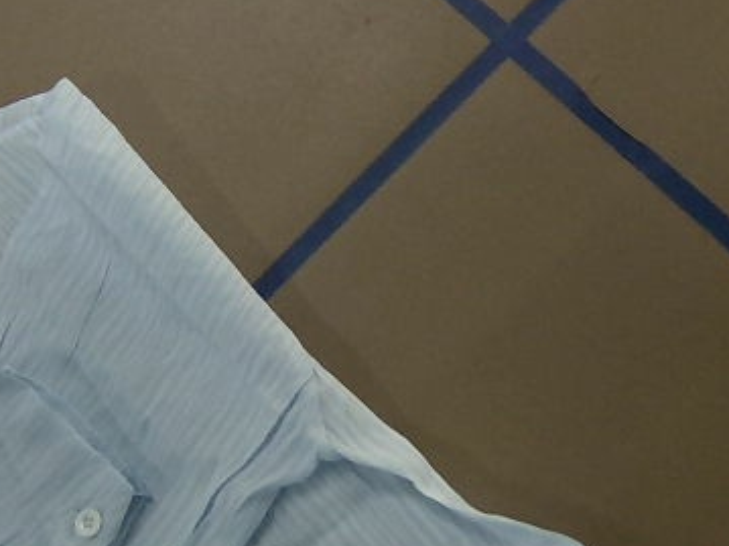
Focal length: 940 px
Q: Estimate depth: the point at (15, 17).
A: About 45.0 centimeters
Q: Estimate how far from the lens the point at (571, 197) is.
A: About 39.4 centimeters
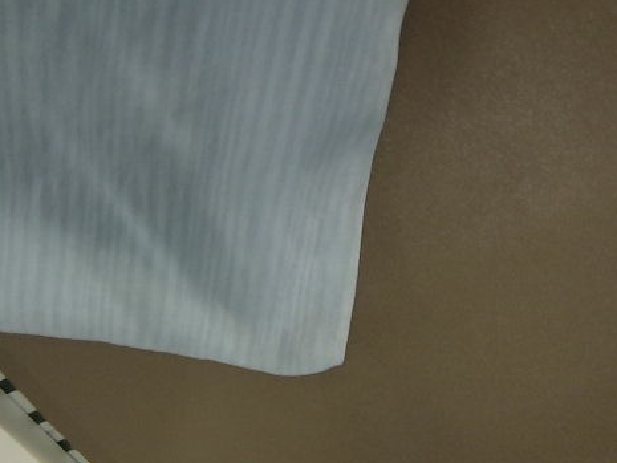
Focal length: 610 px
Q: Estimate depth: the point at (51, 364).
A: About 23.8 centimeters
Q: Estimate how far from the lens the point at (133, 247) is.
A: About 21.4 centimeters
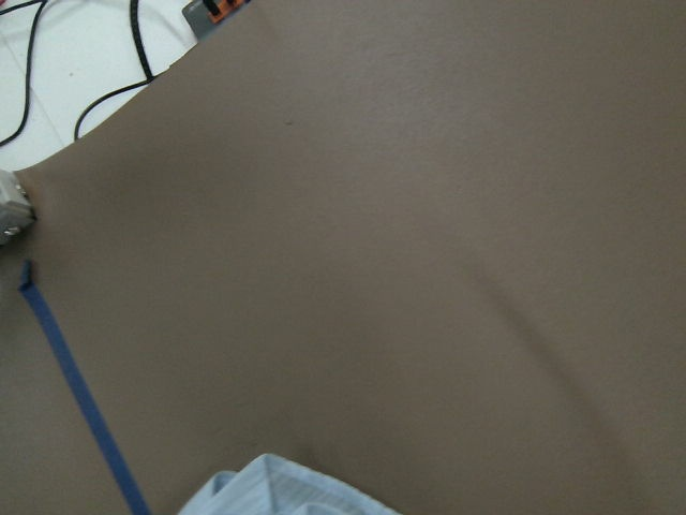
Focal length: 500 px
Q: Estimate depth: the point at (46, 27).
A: About 46.5 centimeters
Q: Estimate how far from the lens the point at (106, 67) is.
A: About 44.3 centimeters
